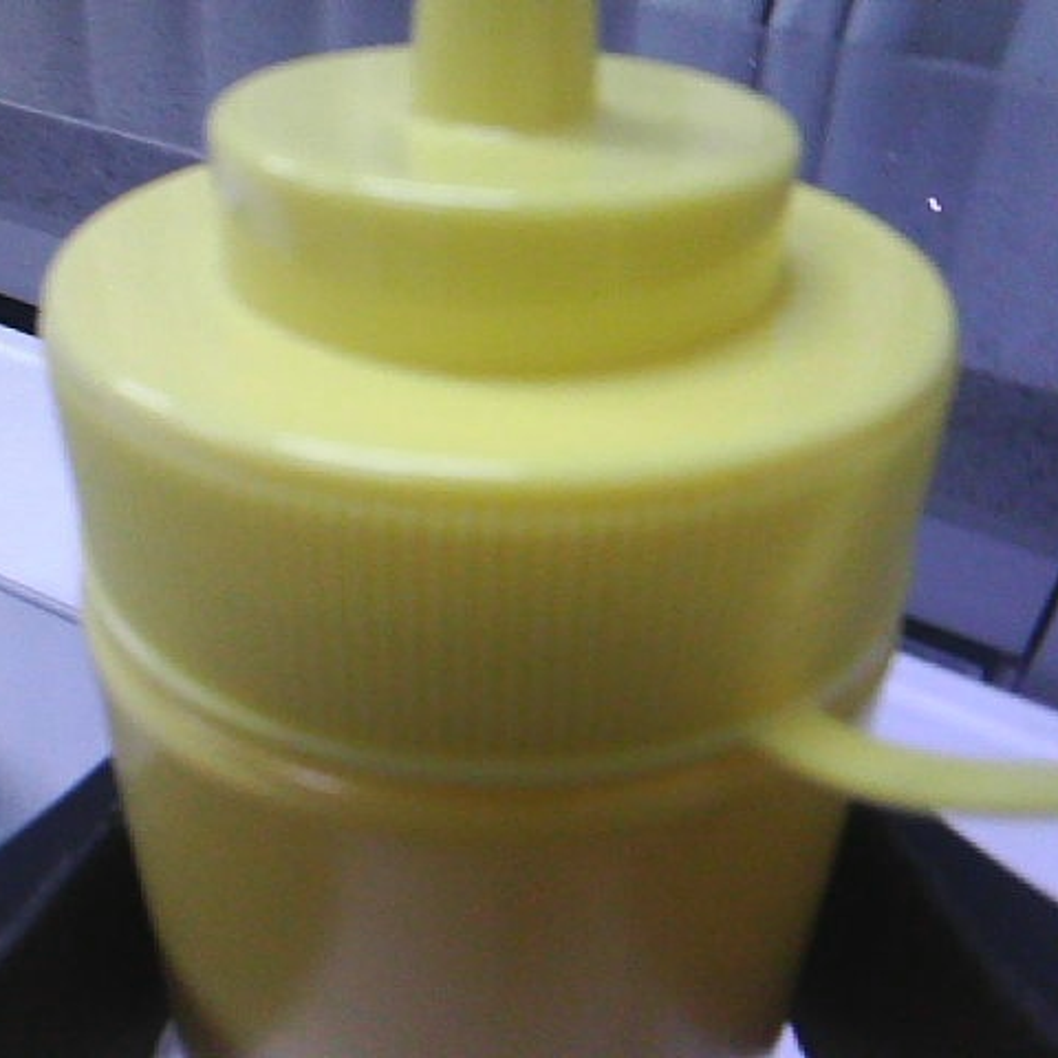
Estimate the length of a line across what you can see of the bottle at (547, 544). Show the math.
Physical span ≈ 6.7 cm
Edges: (117, 769), (955, 332)
Apparent span = √((955 − 117)² + (769 − 332)²) = 945 px
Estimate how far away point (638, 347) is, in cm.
6.3
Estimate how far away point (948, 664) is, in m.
0.347
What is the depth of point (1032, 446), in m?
0.296
